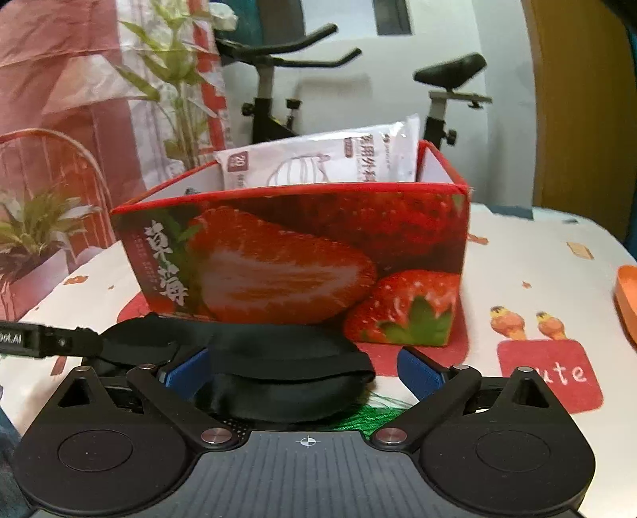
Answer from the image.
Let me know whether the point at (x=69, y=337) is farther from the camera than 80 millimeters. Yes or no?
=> yes
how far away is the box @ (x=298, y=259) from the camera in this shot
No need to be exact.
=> around 203 millimeters
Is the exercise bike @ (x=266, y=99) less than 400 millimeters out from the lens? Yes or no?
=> no
